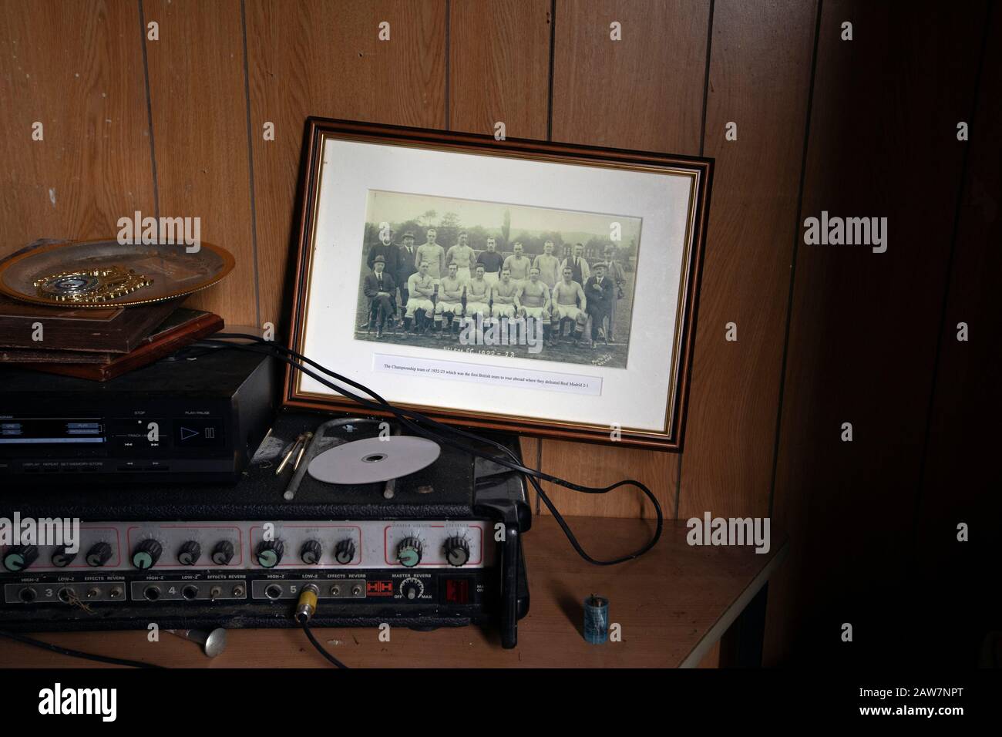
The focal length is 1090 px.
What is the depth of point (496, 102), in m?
1.02
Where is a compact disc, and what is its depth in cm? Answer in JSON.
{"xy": [374, 459], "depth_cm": 93.7}
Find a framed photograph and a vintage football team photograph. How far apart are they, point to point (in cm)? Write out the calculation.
Framed photograph: at (501, 281), depth: about 103.4 cm
Vintage football team photograph: at (497, 279), depth: about 103.4 cm
Gap in the image plane: about 0.4 cm
Depth gap = 103.4 - 103.4 = 0.0 cm
Total distance = sqrt(gap in the image plane^2 + depth gap^2) = sqrt(0.4^2 + 0.0^2) = 0.4 cm
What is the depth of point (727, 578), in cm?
99.5
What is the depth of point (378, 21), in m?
1.01
